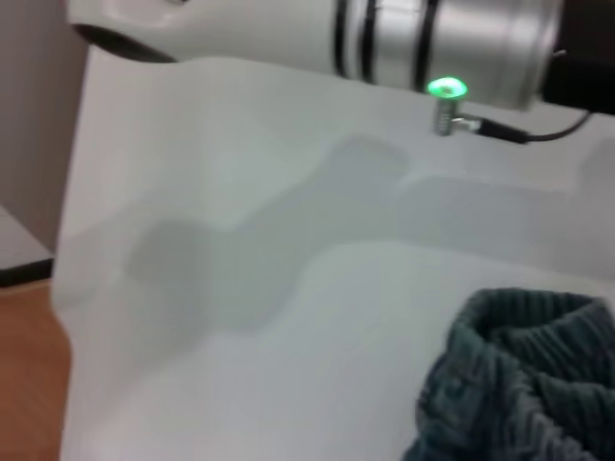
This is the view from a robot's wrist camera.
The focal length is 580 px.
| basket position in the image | not in view |
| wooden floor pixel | (29, 384) |
